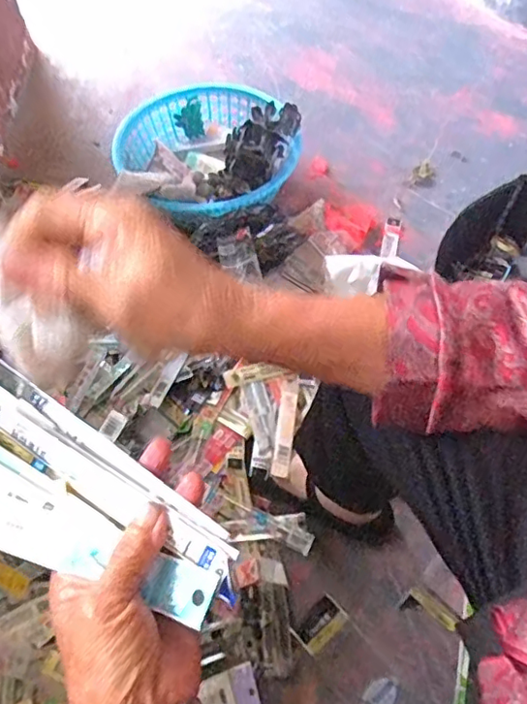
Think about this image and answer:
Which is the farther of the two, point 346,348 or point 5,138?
point 5,138

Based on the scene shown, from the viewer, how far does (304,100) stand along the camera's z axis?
1.168 meters

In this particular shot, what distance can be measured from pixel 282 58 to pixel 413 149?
0.392m

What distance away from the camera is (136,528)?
277mm

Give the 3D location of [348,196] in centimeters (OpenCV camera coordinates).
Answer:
(15.7, -28.8, 104.2)

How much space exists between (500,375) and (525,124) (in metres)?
1.043

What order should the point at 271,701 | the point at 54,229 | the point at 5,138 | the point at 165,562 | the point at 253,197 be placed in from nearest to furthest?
the point at 54,229 < the point at 165,562 < the point at 271,701 < the point at 253,197 < the point at 5,138

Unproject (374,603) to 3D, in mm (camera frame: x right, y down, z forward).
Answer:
(138, 312, 699)

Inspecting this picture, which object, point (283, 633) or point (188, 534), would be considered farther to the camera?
point (283, 633)

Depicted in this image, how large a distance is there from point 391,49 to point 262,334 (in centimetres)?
122.0

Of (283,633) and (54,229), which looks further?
(283,633)

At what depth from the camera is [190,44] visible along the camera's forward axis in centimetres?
133.7

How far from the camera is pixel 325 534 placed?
2.392 feet

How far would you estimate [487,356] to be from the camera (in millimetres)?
295

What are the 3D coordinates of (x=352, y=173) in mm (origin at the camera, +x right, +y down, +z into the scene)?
(169, -341, 1071)

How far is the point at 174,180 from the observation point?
3.047ft

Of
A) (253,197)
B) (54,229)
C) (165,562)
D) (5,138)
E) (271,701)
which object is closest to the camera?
(54,229)

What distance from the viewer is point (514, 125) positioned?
1.134m

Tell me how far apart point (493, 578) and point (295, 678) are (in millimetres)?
375

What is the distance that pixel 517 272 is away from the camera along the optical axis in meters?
0.859

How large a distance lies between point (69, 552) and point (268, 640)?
0.472 metres

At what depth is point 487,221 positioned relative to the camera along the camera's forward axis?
0.863 metres

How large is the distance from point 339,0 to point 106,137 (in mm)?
670
